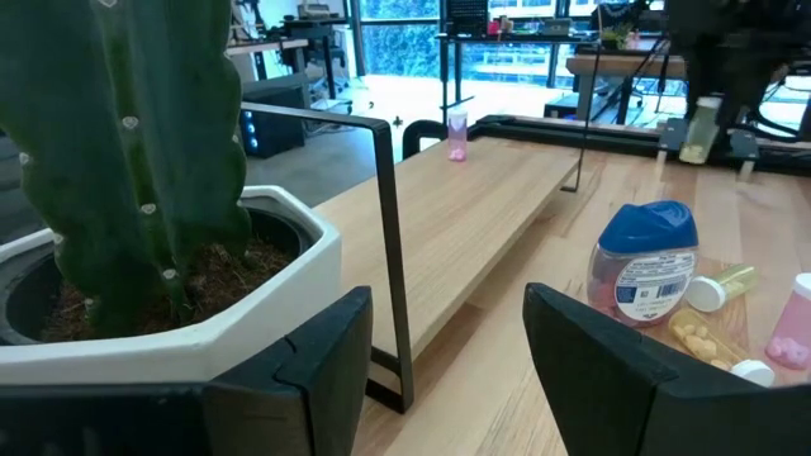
If the camera moved only as far as the ribbed cactus is away, would it still fall short of the pink bottle at (x=458, y=114)? Format: JSON
=> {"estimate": "yes"}
Suppose one were moved onto the camera's line of sight to the other, both keeping their distances. Which of the pink bottle at (x=458, y=114) or the ribbed cactus would do the blocking? Format: JSON
=> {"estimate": "the ribbed cactus"}
Splitting the image with a vertical line between the ribbed cactus and the pink bottle at (x=458, y=114), is the ribbed cactus in the right or left part? Format: JSON
=> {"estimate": "left"}
To push the pink bottle at (x=458, y=114) toward the ribbed cactus, should I put my hand on the right or left side of the pink bottle at (x=458, y=114), as seen from the camera? Format: JSON
=> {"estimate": "right"}
